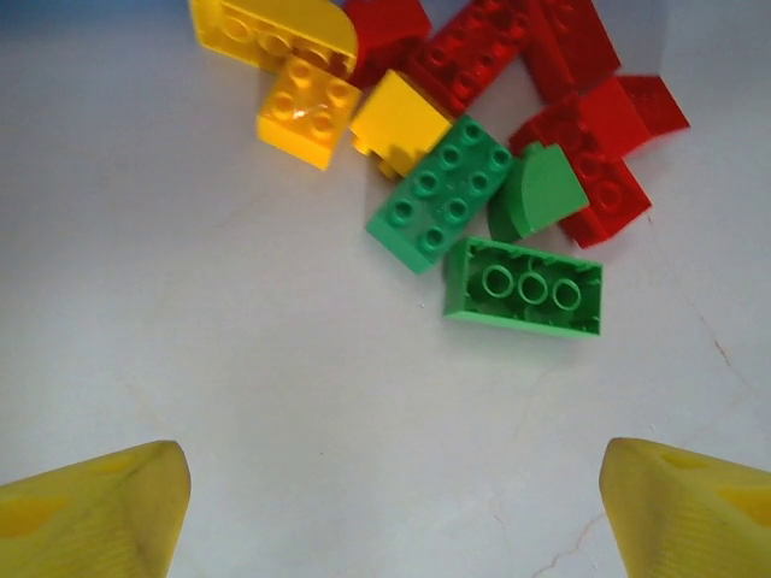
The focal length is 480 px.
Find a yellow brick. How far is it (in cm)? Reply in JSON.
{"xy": [309, 107], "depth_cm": 18.3}
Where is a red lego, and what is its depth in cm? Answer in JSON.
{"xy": [392, 27], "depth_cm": 18.7}
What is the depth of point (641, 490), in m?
0.080
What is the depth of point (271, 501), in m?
0.176
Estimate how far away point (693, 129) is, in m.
0.260
